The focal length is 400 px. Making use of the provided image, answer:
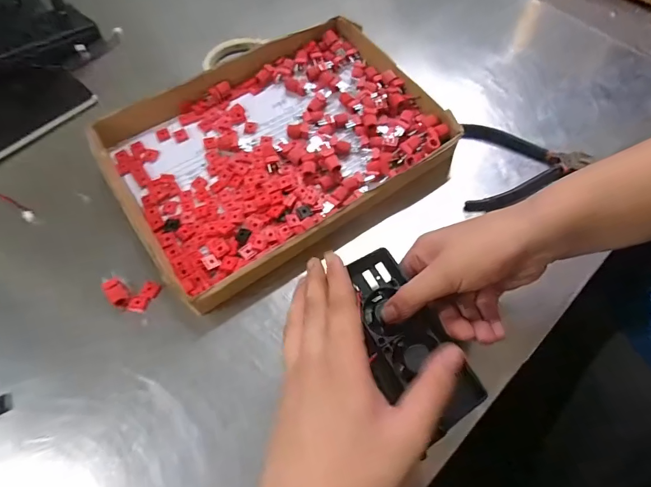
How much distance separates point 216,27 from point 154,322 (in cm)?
64.7

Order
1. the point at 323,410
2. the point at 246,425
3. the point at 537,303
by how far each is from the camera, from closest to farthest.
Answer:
the point at 323,410 → the point at 246,425 → the point at 537,303

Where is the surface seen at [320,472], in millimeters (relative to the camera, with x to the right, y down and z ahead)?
(-2, 117, 205)

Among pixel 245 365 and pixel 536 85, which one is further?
pixel 536 85

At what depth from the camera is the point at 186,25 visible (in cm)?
75.7

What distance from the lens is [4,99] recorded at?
1.630ft

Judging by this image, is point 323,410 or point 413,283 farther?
point 413,283

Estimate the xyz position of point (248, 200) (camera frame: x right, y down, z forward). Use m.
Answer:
(-0.075, -0.043, 0.397)

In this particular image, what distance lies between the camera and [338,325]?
0.262 meters

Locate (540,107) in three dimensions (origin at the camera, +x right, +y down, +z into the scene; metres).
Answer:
(0.254, -0.161, 0.444)

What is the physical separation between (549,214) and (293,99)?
0.311m

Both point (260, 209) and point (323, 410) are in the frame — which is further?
point (260, 209)

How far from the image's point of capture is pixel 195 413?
323mm

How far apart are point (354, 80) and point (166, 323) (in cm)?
33.0

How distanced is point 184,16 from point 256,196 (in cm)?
54.8

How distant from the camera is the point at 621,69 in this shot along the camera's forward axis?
0.469 m

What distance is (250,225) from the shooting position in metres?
0.385

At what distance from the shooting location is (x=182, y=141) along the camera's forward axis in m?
0.439

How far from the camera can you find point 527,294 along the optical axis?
1.232 feet

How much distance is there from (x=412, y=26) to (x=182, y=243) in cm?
61.9

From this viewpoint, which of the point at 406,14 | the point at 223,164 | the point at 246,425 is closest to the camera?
the point at 246,425

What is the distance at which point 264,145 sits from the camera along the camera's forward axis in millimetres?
433

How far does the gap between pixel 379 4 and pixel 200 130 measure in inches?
20.02
